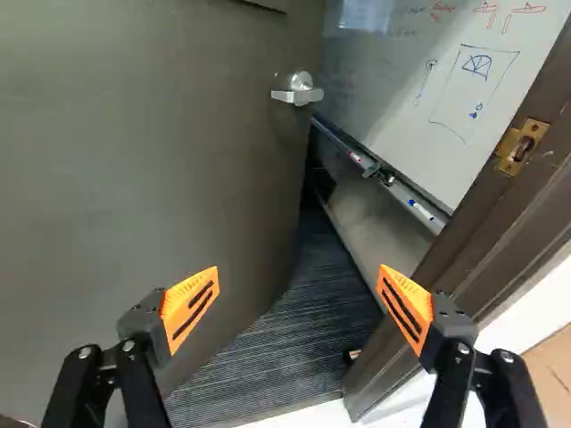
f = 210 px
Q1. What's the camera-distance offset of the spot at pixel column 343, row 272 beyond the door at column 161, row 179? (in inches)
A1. My estimate is 37.4 inches.

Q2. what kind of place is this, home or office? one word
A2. Office

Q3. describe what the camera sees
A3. A gripper with two orange fingertips faces a partly open dark door with a silver lever handle, and a whiteboard with drawings and markers is visible past it.

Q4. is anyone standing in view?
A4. No, there's nobody in view.

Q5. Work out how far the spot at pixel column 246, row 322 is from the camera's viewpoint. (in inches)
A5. Depth: 40.2 inches.

